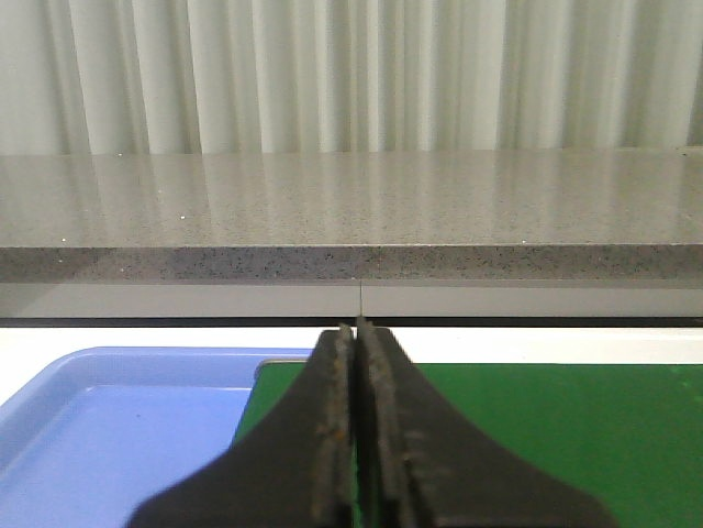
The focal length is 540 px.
### I want to know how far the blue tray at [98, 440] is from the camera.
A: 16.6in
B: 32.1in
C: 62.0in
A

### What depth would a depth sensor at the camera report for the point at [155, 490]?
A: 7.5in
B: 14.6in
B

### Give me the range from the camera to the point at [382, 326].
A: 24.0in
B: 10.9in
A

